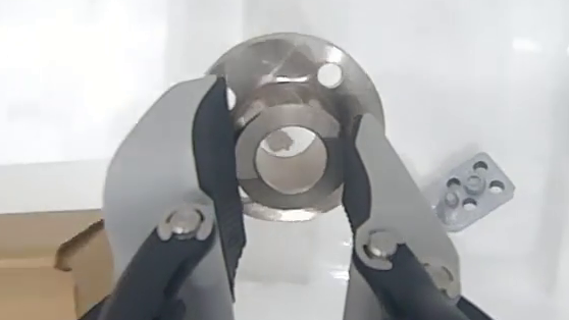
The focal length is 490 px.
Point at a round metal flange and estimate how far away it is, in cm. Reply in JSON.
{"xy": [297, 91], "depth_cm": 13.7}
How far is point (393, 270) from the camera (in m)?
0.09
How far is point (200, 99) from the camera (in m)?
0.12
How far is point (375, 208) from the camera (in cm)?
10.1
